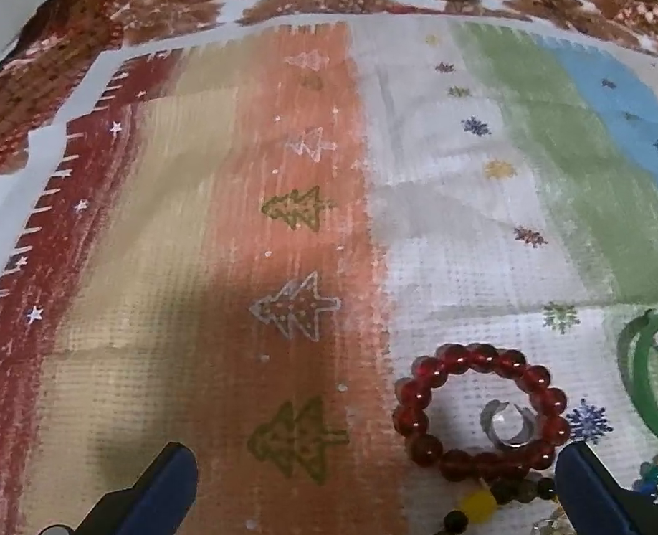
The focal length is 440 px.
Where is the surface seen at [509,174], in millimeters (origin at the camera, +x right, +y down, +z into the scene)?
(120, -66, 277)

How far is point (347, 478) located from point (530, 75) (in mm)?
403

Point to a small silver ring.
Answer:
(506, 426)

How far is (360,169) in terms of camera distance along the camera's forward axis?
28.1 cm

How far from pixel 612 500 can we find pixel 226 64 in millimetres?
458

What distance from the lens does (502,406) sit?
175 mm

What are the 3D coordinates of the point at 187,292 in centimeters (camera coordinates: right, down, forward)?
(-7.6, 1.2, 22.7)

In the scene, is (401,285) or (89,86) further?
(89,86)

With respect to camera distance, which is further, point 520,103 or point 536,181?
point 520,103

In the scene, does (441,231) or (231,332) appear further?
(441,231)

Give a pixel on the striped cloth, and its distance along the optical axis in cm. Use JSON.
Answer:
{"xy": [198, 297], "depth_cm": 22.4}

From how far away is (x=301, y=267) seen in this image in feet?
0.760

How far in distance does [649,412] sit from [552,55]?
0.418 metres

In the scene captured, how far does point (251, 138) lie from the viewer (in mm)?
310

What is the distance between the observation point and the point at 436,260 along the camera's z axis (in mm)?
229

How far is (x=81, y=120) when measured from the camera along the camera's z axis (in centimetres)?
35.5

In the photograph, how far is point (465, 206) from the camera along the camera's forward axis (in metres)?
0.257

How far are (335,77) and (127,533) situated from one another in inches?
14.71

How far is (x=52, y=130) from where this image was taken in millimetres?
355
